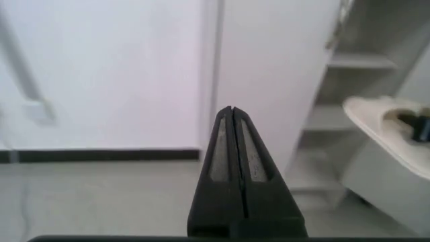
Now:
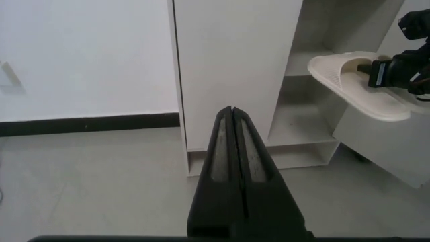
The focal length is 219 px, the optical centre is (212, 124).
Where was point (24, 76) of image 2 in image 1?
[59, 111]
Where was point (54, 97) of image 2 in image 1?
[83, 130]
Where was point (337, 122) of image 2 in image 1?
[345, 168]
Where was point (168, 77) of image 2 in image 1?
[191, 117]
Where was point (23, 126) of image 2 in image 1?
[49, 154]
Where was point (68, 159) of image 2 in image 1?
[90, 189]
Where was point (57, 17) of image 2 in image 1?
[98, 63]
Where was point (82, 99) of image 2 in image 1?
[109, 133]
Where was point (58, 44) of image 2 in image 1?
[95, 85]
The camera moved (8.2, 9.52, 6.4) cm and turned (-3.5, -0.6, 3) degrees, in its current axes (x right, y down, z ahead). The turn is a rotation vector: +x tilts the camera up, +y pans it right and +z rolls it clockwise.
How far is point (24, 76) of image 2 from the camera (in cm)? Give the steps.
Same point in image 1: (59, 111)
Lens distortion: small
Without the rotation = (59, 111) rotated by (3.5, 0.6, -3) degrees = (61, 106)
Parallax in x = 61 - 24 = 37 px
Pixels from centre = 61 - 212 = -151 px
Depth = (focal length * move right - pixels from centre * move ahead) / parallax = (219 * 8.2 - (-151) * 6.4) / 37 = (1795.8 - (-966.4)) / 37 = 2762.2 / 37 = 74.7 cm
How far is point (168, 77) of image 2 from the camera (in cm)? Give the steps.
Same point in image 1: (191, 117)
Lens distortion: small
Without the rotation = (191, 117) rotated by (3.5, 0.6, -3) degrees = (193, 105)
Parallax in y = 105 - 77 = 28 px
Pixels from centre = 105 - 124 = -19 px
Depth = (focal length * move down - pixels from centre * move ahead) / parallax = (219 * 9.52 - (-19) * 6.4) / 28 = (2084.88 - (-121.6)) / 28 = 2206.48 / 28 = 78.8 cm
